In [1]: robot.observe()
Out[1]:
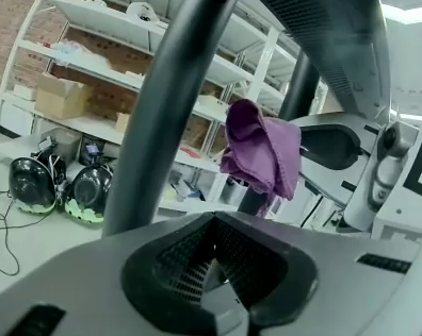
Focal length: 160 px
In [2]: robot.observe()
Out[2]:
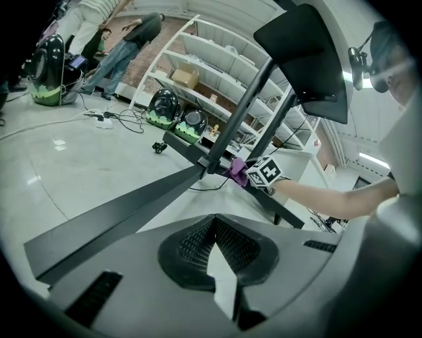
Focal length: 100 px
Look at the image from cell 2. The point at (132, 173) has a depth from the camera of 0.264 m.
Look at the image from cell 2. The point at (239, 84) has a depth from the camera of 1.128 m.
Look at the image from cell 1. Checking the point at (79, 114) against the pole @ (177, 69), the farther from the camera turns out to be the point at (79, 114).
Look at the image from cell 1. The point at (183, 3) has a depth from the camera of 0.096 m.
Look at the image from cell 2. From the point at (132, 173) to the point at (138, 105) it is 1.813 m.
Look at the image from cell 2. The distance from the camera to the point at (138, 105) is 1.325 m.
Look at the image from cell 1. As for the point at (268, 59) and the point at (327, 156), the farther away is the point at (268, 59).
